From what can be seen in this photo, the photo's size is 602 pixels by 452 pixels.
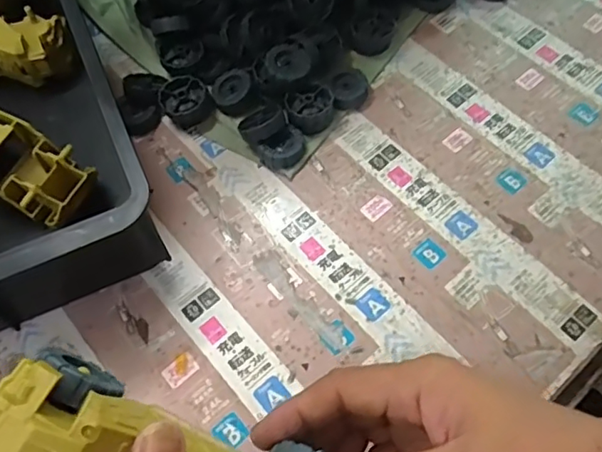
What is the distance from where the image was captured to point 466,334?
38.4cm

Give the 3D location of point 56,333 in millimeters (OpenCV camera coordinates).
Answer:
(-176, 77, 394)

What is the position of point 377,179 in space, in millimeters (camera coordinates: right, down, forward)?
(63, -38, 445)

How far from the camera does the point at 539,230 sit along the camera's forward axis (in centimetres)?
41.5

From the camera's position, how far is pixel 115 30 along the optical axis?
0.523 m

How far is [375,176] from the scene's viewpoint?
1.462 feet

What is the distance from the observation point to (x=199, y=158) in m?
0.459

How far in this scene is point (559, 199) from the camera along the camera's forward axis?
0.427 metres

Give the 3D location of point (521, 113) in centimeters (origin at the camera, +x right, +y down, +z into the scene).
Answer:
(18.8, -9.6, 46.6)

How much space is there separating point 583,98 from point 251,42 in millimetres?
287

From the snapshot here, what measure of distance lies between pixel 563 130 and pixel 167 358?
361mm

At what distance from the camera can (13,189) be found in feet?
1.329

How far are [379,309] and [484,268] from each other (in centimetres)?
8.4

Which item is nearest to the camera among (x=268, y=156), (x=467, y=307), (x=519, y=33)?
(x=467, y=307)

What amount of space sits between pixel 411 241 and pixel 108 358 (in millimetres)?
237

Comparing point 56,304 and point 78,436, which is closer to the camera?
point 78,436

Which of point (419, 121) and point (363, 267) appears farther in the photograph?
point (419, 121)

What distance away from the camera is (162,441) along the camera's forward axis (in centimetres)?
20.8

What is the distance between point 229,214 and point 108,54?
0.693 feet

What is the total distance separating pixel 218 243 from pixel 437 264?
0.167m

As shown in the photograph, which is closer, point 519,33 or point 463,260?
point 463,260

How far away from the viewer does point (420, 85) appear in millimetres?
485

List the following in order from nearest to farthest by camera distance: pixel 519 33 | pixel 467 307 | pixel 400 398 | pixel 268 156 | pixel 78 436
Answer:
pixel 78 436 < pixel 400 398 < pixel 467 307 < pixel 268 156 < pixel 519 33
